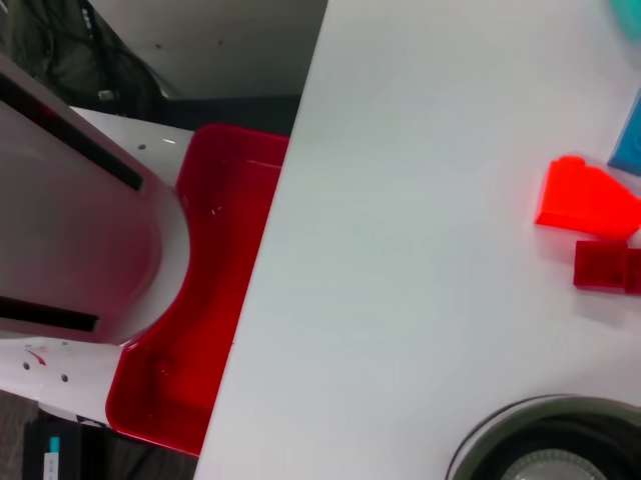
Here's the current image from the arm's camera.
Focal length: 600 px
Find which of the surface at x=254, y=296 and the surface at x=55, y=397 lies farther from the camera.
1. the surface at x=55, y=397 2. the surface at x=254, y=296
1
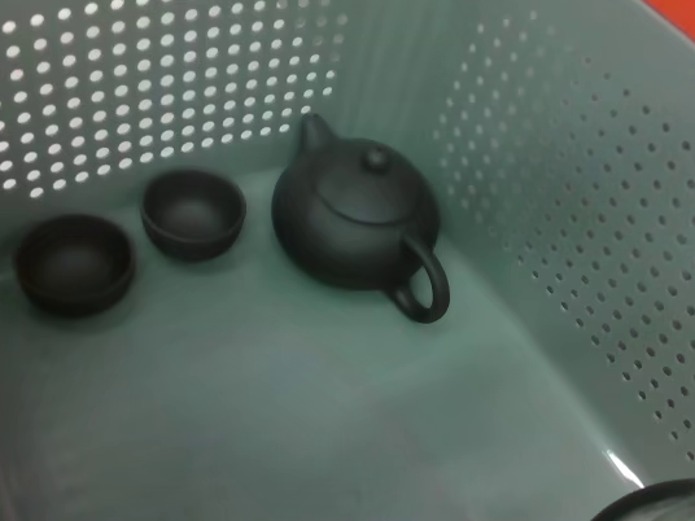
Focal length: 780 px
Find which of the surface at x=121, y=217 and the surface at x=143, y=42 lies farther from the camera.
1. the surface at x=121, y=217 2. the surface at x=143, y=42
1
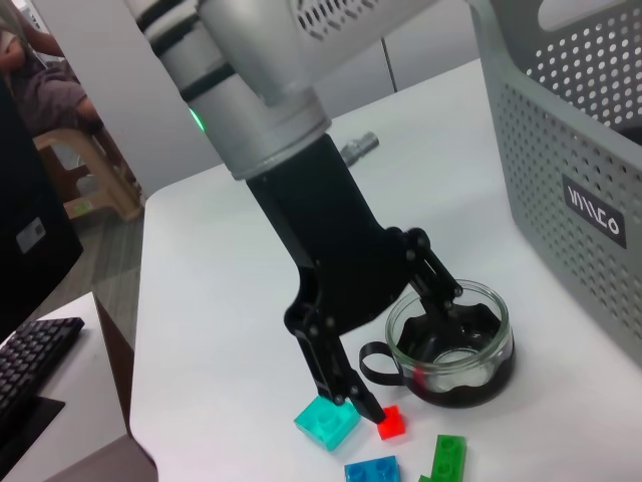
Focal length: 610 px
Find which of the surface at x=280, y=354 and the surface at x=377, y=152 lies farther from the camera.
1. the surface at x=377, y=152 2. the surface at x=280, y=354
1
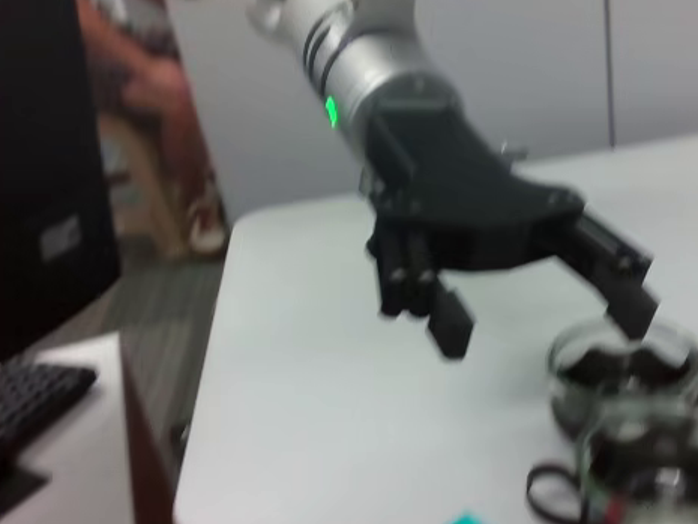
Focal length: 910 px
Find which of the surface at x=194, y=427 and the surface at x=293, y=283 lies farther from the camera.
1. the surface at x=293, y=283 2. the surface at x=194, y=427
1
